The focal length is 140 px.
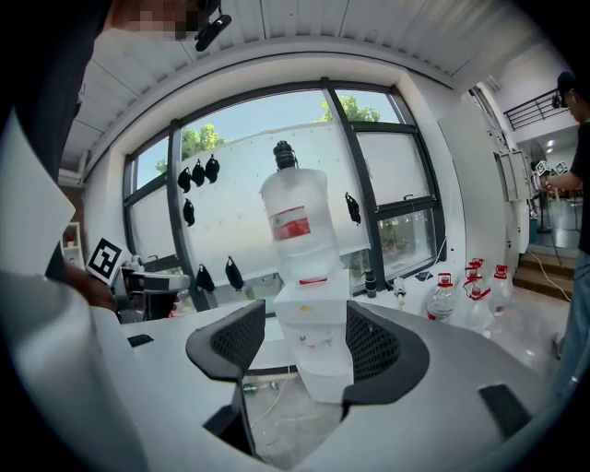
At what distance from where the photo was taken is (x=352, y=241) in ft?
3.80

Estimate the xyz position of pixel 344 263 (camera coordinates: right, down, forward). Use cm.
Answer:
(37.3, 24.0, 118.5)

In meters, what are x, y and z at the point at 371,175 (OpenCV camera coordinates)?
(0.620, -0.533, 1.104)

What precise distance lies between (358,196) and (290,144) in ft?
2.45

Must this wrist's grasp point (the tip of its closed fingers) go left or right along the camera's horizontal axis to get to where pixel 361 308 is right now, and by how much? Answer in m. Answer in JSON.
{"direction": "right", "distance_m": 0.045}

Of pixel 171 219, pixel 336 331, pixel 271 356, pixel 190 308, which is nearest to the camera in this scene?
pixel 336 331

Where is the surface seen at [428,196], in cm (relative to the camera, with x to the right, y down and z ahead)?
(129.8, -40.2, 111.6)

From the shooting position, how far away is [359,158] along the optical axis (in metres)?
1.05

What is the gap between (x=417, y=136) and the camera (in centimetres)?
106.8

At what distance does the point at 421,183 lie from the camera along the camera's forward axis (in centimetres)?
113.6

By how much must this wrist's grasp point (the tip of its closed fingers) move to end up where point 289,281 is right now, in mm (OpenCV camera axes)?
(-42, 138, 458)

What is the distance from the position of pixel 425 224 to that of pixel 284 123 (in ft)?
5.82

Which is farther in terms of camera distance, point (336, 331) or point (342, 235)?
point (342, 235)

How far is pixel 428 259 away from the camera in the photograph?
1.24m

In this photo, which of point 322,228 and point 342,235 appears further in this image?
point 342,235

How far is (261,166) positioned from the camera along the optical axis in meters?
1.10

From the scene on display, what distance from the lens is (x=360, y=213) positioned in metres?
1.13

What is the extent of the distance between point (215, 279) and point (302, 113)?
69.72 inches

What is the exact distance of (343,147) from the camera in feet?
3.66

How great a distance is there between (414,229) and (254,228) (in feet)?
5.13

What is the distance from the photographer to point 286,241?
50.1 cm

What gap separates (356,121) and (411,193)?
2.870 feet

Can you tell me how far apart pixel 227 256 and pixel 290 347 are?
0.91 metres

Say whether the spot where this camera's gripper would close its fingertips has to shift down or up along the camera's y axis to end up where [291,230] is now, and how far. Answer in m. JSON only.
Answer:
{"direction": "up", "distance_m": 0.070}

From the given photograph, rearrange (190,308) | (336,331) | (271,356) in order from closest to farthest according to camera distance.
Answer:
1. (336,331)
2. (271,356)
3. (190,308)

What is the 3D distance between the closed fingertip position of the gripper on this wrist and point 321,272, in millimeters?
404

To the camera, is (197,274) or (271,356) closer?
(271,356)
